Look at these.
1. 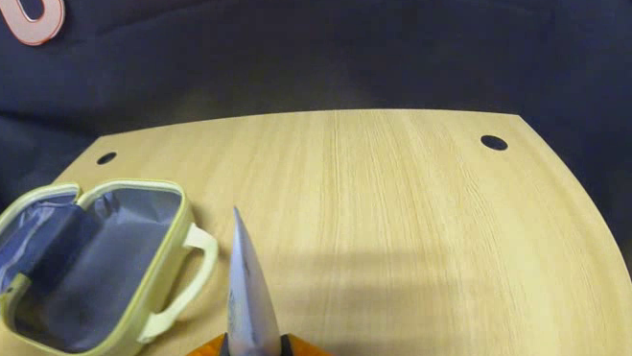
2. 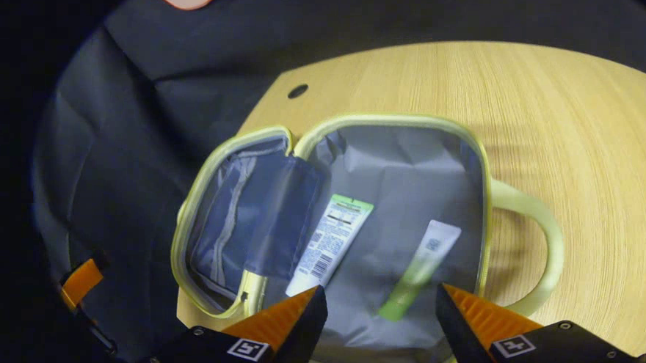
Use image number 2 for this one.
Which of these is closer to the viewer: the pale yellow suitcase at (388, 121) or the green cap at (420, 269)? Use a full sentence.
When the pale yellow suitcase at (388, 121) and the green cap at (420, 269) are compared by distance to the camera, the closer is the green cap.
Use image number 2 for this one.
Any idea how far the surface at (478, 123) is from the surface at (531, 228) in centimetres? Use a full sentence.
The 3D distance between the surface at (478, 123) and the surface at (531, 228) comes to 17.5 cm.
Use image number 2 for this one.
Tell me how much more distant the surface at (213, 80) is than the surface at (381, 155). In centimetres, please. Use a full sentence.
Behind the surface at (381, 155), at a greater camera distance, sits the surface at (213, 80), by 24.6 cm.
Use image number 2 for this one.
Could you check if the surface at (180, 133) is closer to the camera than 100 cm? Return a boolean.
true
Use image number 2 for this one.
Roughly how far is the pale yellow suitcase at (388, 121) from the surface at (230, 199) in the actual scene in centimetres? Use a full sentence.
Going straight from the pale yellow suitcase at (388, 121) to the surface at (230, 199) covers 26.9 cm.
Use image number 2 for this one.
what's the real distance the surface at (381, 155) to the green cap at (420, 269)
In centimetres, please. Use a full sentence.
From the surface at (381, 155) to the green cap at (420, 269) it is 16.5 cm.
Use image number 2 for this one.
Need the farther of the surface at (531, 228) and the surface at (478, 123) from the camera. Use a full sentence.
Comparing how far the surface at (531, 228) and the surface at (478, 123) are from the camera, the farther is the surface at (478, 123).
